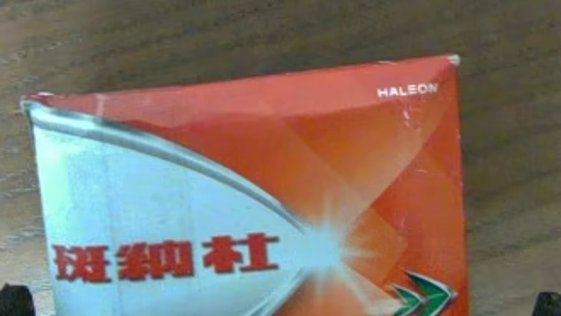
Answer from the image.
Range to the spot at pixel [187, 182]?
Approximately 82 mm.
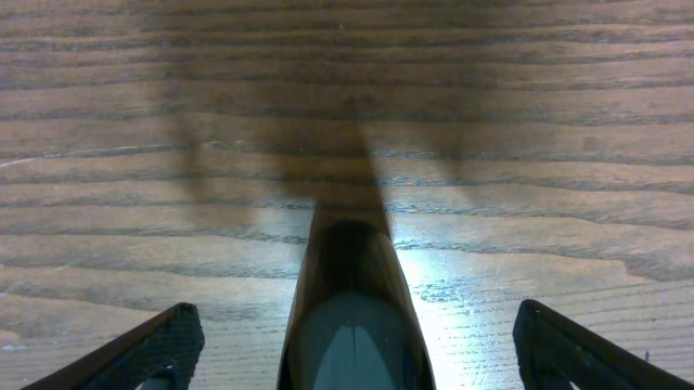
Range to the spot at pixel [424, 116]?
Approximately 120 mm.
